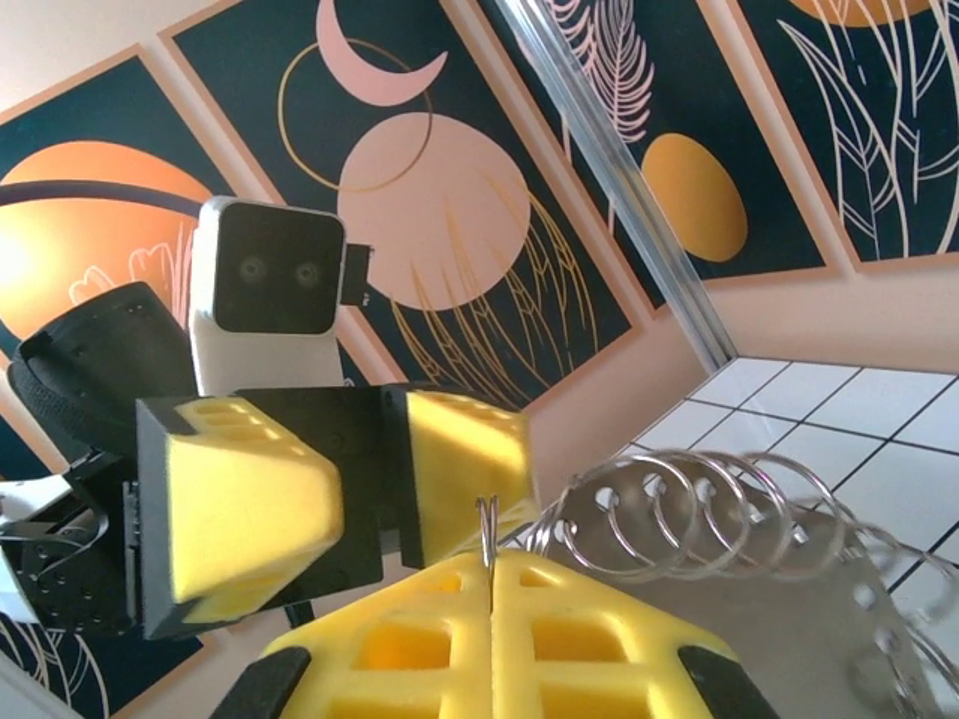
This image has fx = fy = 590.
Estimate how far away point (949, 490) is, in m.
0.441
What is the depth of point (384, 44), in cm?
73.3
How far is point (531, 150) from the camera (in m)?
0.795
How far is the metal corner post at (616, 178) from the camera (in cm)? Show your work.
True span ≈ 5.3 cm
Endpoints: (602, 186), (637, 167)
Span in pixels = √((637 - 602)² + (186 - 167)²) = 40 px
Depth = focal length · true span / span in pixels = 590 · 5.3 / 40 = 78.2 cm
